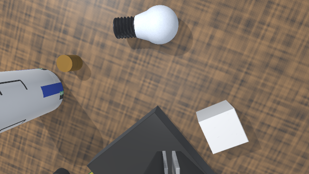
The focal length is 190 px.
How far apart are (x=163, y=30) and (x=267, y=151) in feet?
0.693

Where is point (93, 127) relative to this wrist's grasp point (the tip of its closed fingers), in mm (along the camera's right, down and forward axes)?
(-103, 4, 139)

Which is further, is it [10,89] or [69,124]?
[69,124]

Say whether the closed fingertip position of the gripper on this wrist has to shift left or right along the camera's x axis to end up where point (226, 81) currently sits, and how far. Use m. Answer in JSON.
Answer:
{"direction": "right", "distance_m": 0.084}

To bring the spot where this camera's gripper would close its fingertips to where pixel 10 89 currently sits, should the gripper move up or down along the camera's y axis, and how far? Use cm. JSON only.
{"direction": "up", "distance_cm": 5.6}

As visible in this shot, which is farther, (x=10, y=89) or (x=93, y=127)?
(x=93, y=127)

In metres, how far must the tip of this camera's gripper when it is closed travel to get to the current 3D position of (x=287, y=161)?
0.204

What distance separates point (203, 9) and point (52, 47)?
21.7cm

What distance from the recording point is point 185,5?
0.241 meters

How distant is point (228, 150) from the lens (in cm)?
26.3

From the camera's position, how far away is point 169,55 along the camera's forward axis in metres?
0.253

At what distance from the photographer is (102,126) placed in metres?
0.284

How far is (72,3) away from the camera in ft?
0.854

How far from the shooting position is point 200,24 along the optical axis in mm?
242

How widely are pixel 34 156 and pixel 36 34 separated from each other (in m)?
0.195

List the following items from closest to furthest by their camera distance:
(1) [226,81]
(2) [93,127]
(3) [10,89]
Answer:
(3) [10,89]
(1) [226,81]
(2) [93,127]

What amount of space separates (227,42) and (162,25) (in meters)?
0.092

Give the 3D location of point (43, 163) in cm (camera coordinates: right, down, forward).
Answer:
(-18.2, 12.4, 30.9)

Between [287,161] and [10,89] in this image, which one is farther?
[287,161]

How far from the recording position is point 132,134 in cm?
24.3

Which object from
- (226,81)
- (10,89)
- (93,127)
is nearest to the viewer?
(10,89)

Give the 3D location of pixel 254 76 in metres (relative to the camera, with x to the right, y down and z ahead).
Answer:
(0.128, -0.013, 0.243)

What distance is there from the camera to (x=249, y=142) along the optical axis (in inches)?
10.13

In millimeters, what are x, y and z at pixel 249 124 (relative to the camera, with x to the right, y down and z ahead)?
(127, 50, 253)

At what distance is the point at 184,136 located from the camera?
269 mm

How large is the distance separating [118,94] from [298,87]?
235 millimetres

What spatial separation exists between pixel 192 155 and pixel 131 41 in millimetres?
170
